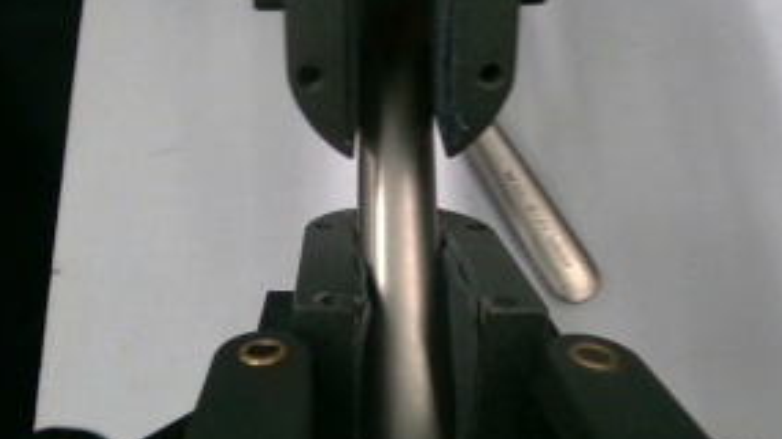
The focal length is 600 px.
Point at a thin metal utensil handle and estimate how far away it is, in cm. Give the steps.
Position in the image: (563, 262)
Edge pixels: (515, 229), (552, 204)
Size in pixels = √((552 - 515)² + (229 - 204)²) = 45 px
True size ≈ 1.2 cm
Distance = focal length × true size / size in pixels = 600 × 1.2 / 45 = 16.0 cm
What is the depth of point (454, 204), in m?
0.160
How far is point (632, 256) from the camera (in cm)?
15.1
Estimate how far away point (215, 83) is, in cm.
17.9
